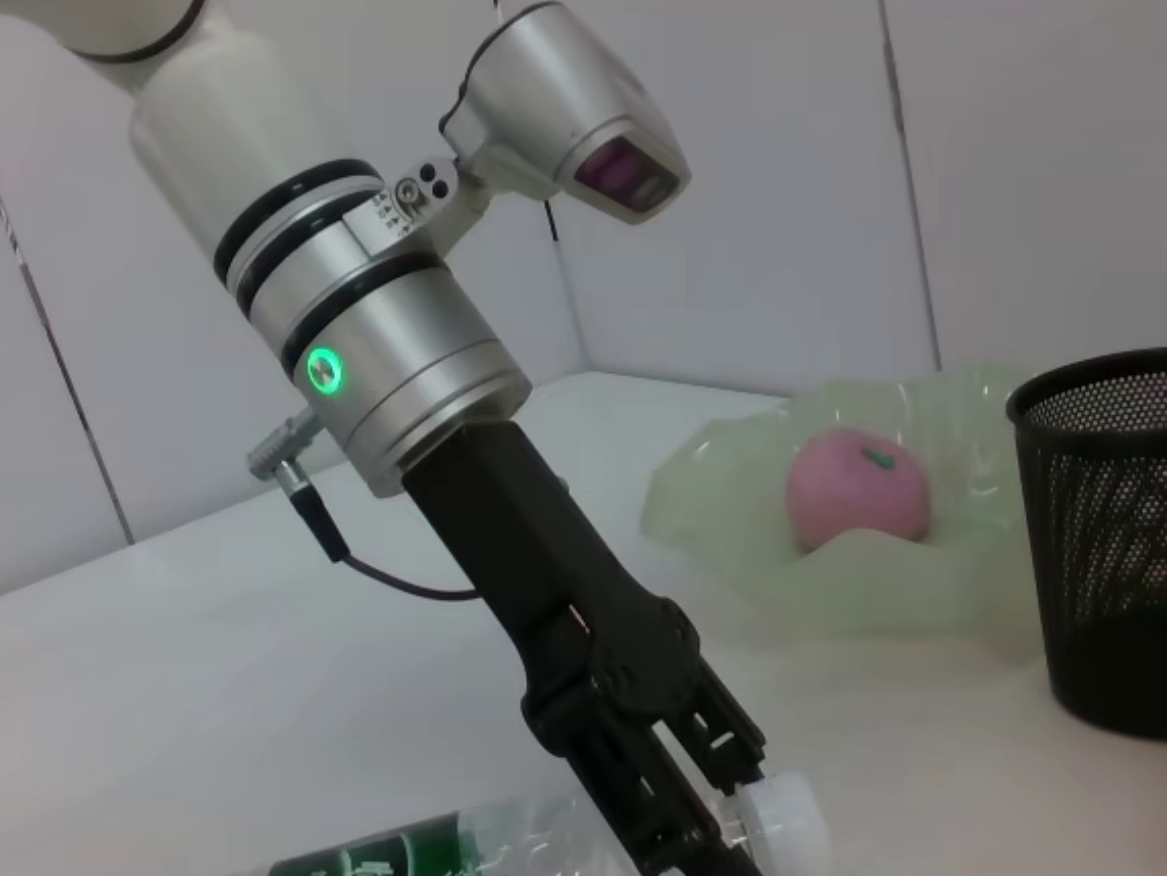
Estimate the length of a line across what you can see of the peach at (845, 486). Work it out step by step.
Real size: about 6.2 cm
Endpoints: (787, 493), (927, 478)
Size in the image = sqrt((927 - 787)^2 + (493 - 478)^2) = 141 px
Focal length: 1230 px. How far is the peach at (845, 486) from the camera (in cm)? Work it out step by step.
Distance = focal length * real size / size in the image = 1230 * 6.2 / 141 = 54.1 cm
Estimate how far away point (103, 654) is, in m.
0.71
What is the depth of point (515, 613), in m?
0.32
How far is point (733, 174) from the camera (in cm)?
80.8
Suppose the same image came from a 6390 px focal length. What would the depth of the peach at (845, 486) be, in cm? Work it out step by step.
Distance = focal length * real size / size in the image = 6390 * 6.2 / 141 = 281.0 cm
